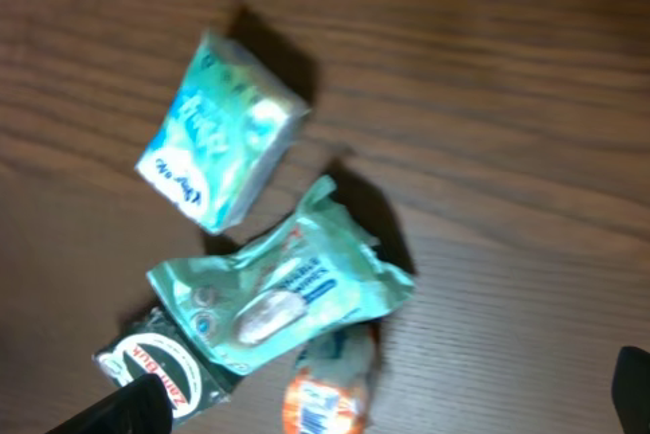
> If image x increased to the left instead, would the x of the barcode @ (320, 398) minus the x of the packet @ (218, 145) be positive or negative?
negative
> Horizontally speaking, is the packet @ (218, 145) between the barcode @ (320, 398) and the right edge of the image?
no
> Sweeping your gaze down the frame from its upper edge, which would you notice first, the packet @ (218, 145) or the barcode @ (320, 398)?
the packet
